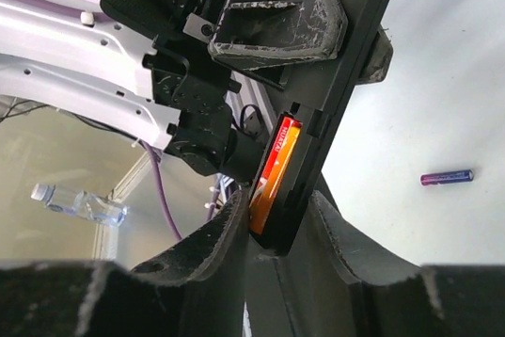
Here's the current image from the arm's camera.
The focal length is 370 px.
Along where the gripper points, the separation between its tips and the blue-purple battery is 3.9 in.
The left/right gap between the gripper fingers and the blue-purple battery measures 6.2 in right.
